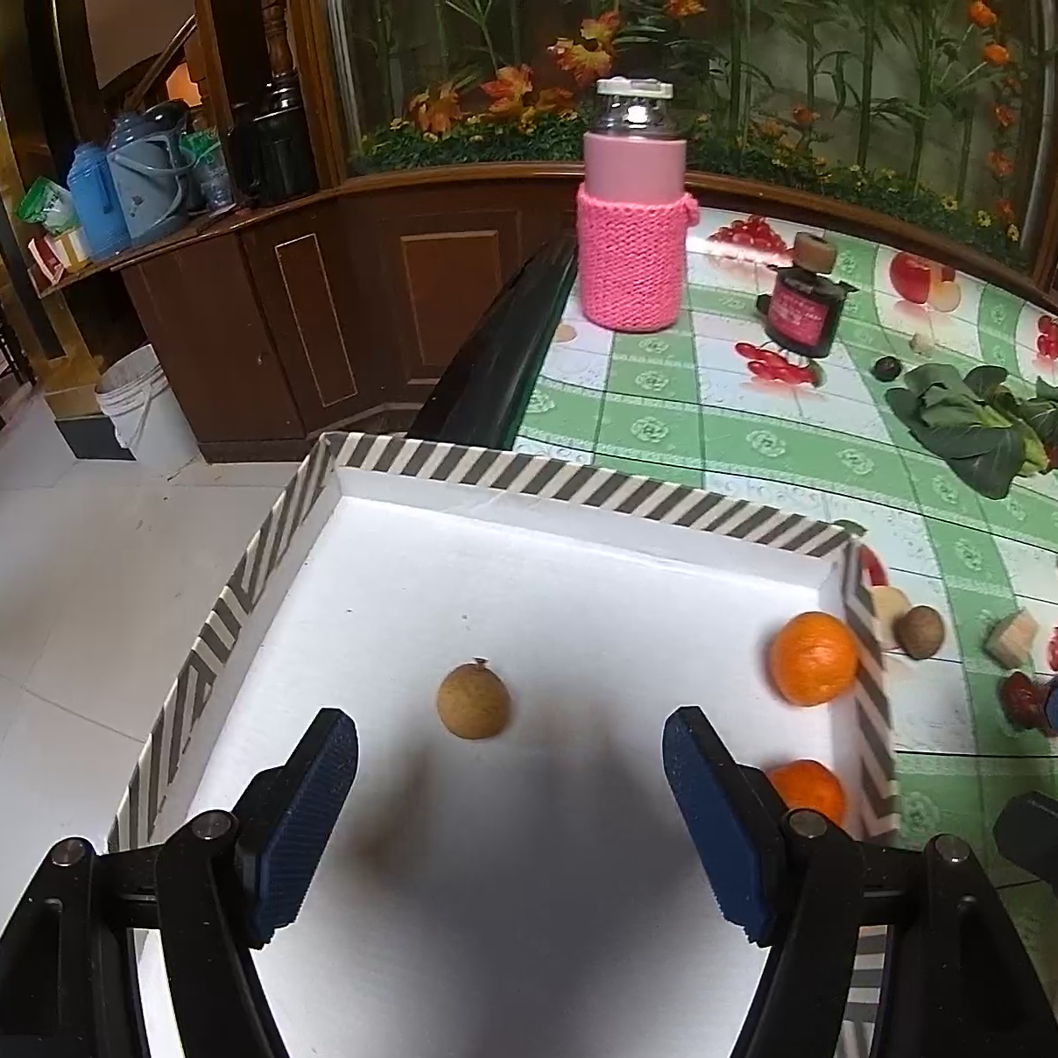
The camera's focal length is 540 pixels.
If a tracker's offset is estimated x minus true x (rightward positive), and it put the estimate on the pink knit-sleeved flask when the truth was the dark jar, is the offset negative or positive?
negative
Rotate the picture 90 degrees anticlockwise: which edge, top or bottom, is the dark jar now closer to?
top
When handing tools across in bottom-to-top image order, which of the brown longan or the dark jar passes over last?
the dark jar
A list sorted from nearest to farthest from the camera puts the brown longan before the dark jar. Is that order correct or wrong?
correct
